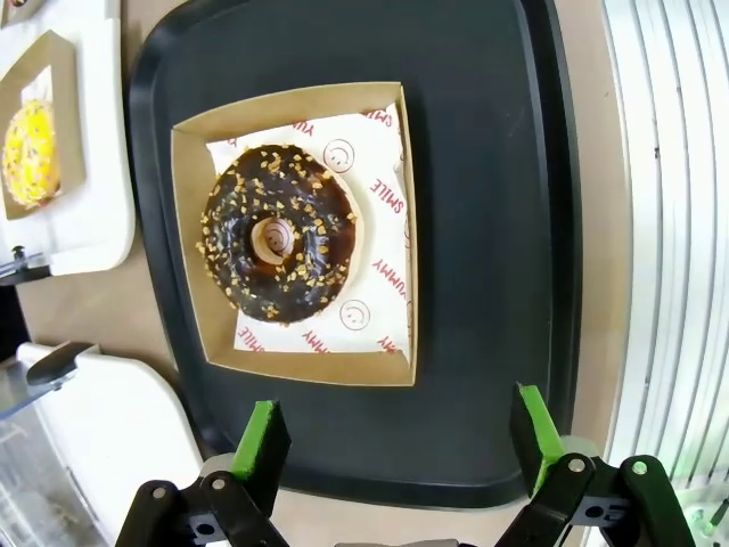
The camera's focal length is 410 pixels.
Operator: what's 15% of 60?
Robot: 9
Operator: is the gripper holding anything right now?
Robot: No, its jaws are open and empty.
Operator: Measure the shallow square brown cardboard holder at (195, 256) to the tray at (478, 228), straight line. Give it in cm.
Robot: 16.2 centimetres
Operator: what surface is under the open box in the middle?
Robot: A black tray
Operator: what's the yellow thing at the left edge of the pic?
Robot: A donut with yellow icing and sprinkles
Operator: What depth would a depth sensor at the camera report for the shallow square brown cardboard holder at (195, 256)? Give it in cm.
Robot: 23.0 centimetres
